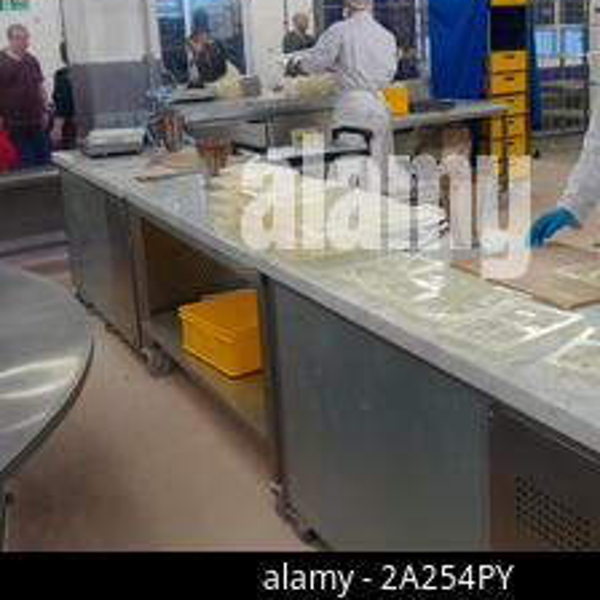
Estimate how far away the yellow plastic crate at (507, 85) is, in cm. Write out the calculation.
Endpoints: (487, 85), (528, 81)
True size: about 36.4 cm
Size in pixels = sqrt((528 - 487)^2 + (85 - 81)^2) = 41 px
Focal length: about 860 px
Distance from the camera = focal length * true size / size in pixels = 860 * 36.4 / 41 = 763.5 cm
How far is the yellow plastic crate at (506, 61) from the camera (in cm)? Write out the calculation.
Endpoints: (488, 62), (529, 59)
True size: about 35.4 cm
Size in pixels = sqrt((529 - 488)^2 + (62 - 59)^2) = 41 px
Distance from the camera = focal length * true size / size in pixels = 860 * 35.4 / 41 = 742.5 cm
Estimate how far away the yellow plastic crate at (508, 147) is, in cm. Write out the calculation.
Endpoints: (488, 147), (528, 146)
True size: about 36.5 cm
Size in pixels = sqrt((528 - 488)^2 + (147 - 146)^2) = 40 px
Distance from the camera = focal length * true size / size in pixels = 860 * 36.5 / 40 = 784.8 cm
